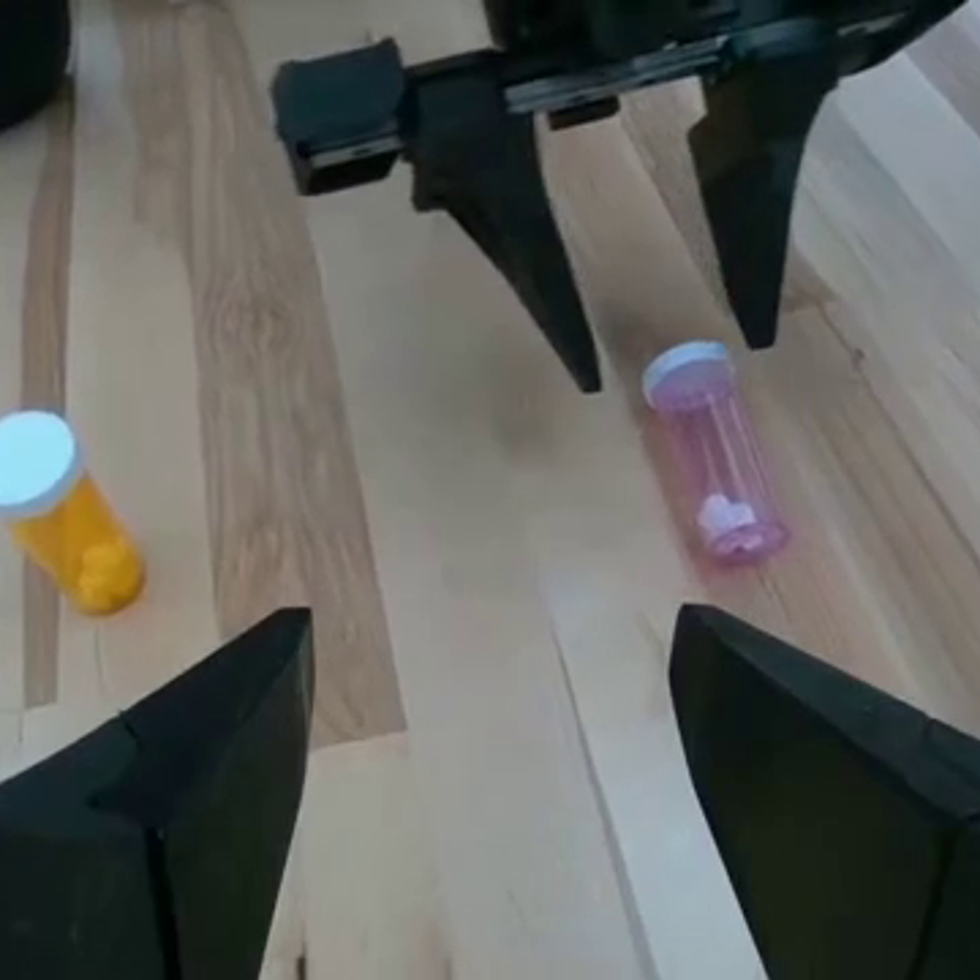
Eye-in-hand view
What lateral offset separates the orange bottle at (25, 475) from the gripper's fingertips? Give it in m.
0.099 left
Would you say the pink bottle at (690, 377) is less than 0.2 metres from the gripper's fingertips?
yes
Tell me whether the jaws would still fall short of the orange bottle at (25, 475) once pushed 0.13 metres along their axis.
no
